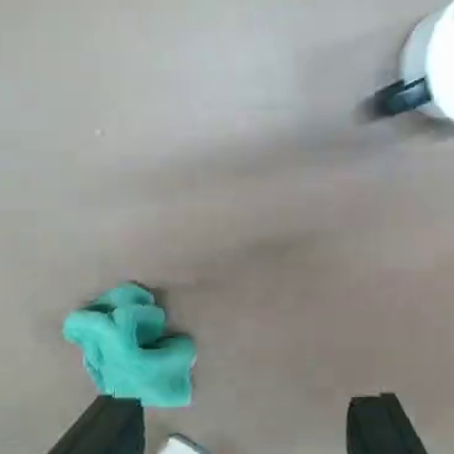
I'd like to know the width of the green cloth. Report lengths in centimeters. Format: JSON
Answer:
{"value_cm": 7.2}
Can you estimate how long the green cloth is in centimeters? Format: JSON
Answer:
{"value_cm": 11.7}
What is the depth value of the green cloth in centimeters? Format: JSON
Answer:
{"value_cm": 39.6}
